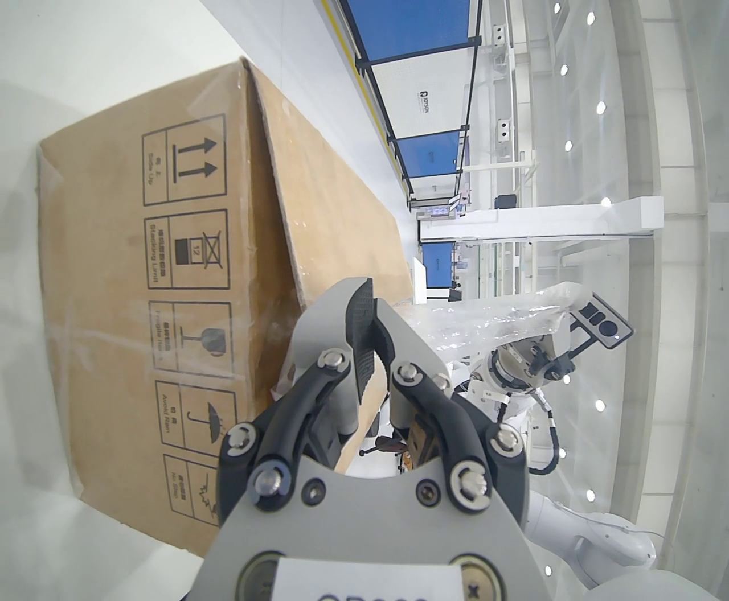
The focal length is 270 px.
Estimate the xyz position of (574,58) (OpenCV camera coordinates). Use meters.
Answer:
(3.677, -4.410, 4.458)

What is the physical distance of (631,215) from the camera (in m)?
3.65

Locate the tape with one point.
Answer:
[501, 317]

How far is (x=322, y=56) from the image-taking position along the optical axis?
1848 mm

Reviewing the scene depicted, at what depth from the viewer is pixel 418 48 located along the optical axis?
2360 millimetres

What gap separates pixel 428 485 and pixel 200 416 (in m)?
0.11

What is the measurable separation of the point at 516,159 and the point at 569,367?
6723mm

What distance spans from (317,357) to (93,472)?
0.18 meters

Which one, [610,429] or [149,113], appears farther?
[610,429]

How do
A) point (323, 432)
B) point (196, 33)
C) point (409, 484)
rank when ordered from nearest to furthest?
1. point (409, 484)
2. point (323, 432)
3. point (196, 33)

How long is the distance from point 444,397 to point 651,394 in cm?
558.2

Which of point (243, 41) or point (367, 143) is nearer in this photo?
point (243, 41)

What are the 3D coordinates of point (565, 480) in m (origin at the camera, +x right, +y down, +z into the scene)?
(3.878, 3.611, 5.170)

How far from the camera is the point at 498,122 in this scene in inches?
201.94

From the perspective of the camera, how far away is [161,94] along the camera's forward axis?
0.369ft

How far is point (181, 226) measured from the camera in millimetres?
115

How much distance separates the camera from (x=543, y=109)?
16.822 ft

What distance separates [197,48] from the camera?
25.0 centimetres
